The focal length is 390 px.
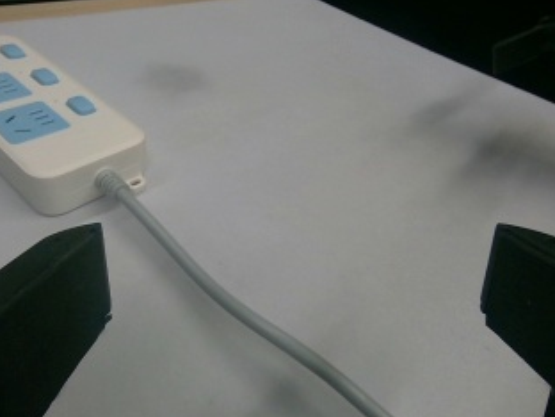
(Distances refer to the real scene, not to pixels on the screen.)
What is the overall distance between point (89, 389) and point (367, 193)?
212 millimetres

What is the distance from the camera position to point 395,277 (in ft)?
0.756

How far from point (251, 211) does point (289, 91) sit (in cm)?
17.7

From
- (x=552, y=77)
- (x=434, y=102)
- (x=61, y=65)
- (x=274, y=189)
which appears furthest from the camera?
(x=552, y=77)

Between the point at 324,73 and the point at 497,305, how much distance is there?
379mm

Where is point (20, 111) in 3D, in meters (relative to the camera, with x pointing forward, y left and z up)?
(0.217, 0.150, 0.056)

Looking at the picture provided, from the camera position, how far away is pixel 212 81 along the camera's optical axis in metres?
0.357

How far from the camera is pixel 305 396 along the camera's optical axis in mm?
166

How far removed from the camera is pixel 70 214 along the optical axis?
0.207 metres

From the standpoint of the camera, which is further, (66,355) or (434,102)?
(434,102)

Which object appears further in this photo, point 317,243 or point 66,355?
point 317,243

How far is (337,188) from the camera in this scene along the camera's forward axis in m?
0.281

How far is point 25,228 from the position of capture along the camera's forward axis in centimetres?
19.4

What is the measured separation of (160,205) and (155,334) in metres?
0.084

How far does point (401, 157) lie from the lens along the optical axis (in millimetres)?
334

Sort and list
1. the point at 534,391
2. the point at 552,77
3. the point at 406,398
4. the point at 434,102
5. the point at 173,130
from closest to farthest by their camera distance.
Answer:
the point at 406,398 → the point at 534,391 → the point at 173,130 → the point at 434,102 → the point at 552,77

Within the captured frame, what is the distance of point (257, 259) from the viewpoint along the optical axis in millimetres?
216

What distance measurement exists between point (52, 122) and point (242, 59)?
0.235m

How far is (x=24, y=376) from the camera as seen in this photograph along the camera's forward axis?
2.31 inches

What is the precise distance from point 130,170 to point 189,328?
106mm

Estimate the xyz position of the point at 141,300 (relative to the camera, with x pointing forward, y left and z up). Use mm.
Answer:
(180, 65, -44)

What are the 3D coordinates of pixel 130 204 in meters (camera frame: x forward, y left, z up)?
(0.203, 0.079, 0.002)
